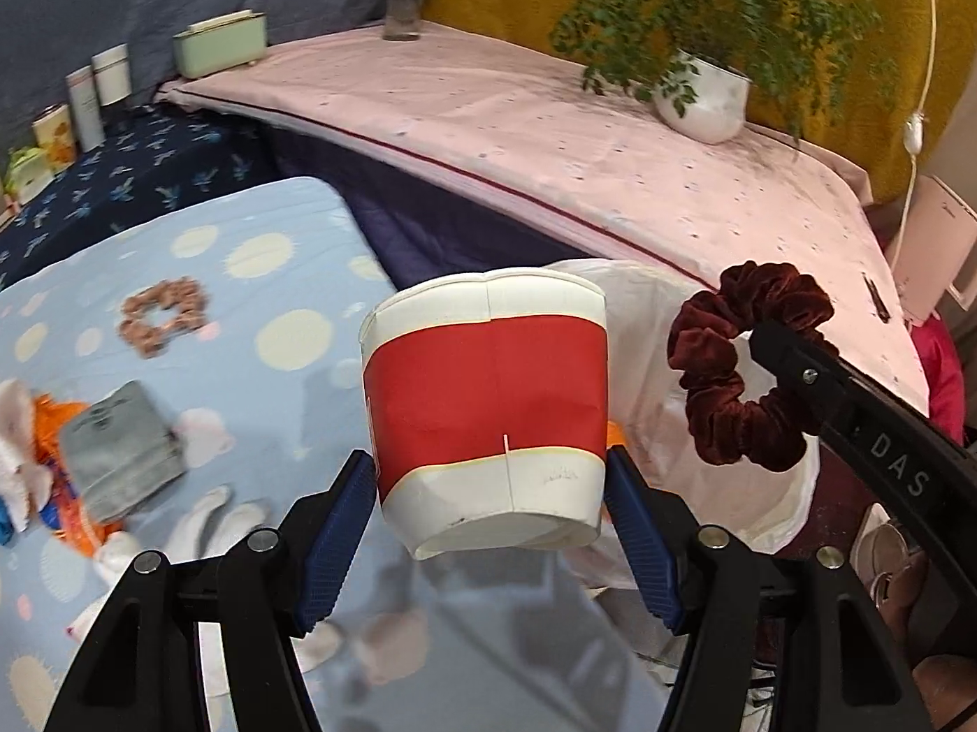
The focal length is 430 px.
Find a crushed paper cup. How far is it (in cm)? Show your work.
Position in the image: (485, 374)
Opposite edges: (369, 421), (607, 402)
Apparent size = √((607 - 369)² + (421 - 402)²) = 239 px
Physical size ≈ 6.7 cm
Depth = focal length × physical size / apparent size = 430 × 6.7 / 239 = 12.1 cm
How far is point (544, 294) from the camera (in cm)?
13.3
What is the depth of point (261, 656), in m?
0.04
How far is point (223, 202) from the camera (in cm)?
37.1
